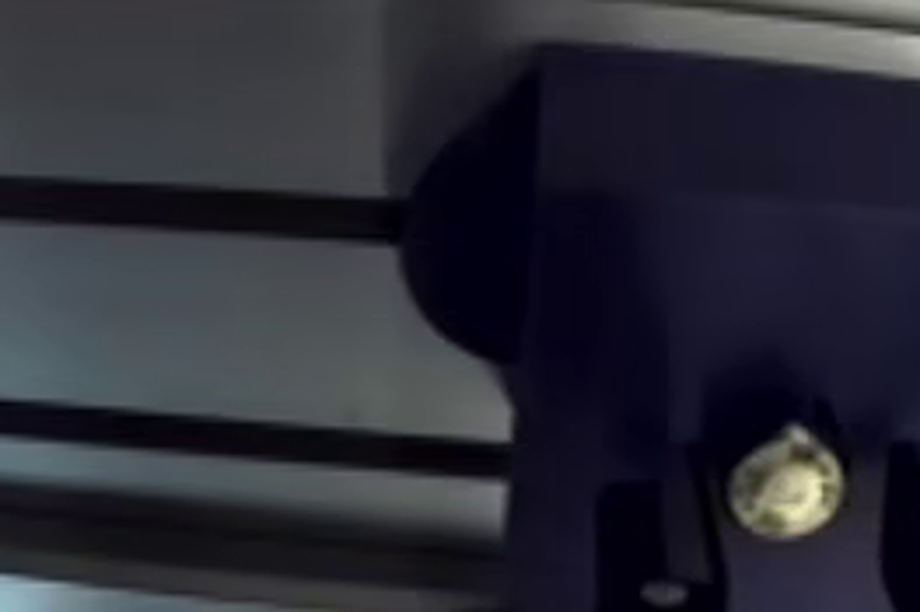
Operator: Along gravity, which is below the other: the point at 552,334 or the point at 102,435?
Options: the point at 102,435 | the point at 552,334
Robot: the point at 102,435
